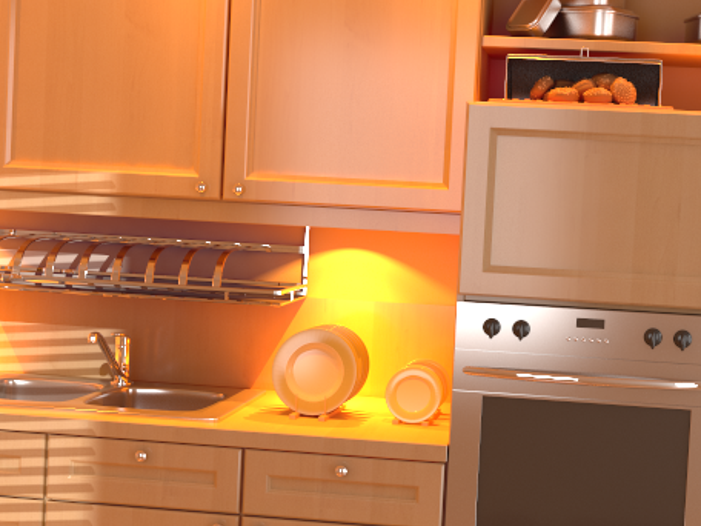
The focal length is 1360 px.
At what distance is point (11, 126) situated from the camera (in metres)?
3.37

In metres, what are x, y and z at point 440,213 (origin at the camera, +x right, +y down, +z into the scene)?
(0.21, -0.12, 3.22)

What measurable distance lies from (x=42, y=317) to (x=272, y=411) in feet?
2.63

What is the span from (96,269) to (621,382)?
5.03 ft

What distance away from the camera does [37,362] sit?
12.2ft

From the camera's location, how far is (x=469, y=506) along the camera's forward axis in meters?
2.94

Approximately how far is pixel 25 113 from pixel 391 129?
2.94ft

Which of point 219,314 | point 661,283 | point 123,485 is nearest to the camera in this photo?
point 661,283

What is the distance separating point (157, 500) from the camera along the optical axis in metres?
3.06

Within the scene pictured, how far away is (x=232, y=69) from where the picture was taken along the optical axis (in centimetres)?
326

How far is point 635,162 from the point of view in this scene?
2.85m

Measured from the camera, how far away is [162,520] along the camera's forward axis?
3059mm

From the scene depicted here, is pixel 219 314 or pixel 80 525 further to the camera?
pixel 219 314

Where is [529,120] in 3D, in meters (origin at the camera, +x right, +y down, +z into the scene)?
(0.38, -0.30, 2.87)

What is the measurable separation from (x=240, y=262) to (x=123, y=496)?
2.58 ft

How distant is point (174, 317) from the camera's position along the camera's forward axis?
12.0 feet

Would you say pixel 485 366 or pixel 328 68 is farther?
pixel 328 68

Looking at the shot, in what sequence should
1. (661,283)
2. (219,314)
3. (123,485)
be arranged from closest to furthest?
1. (661,283)
2. (123,485)
3. (219,314)

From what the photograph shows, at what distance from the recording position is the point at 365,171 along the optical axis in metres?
3.22

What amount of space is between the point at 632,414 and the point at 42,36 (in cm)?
167

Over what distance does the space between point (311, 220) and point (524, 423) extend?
740mm

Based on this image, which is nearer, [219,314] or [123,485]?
[123,485]

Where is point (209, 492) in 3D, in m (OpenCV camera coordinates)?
(-0.31, 0.51, 3.04)
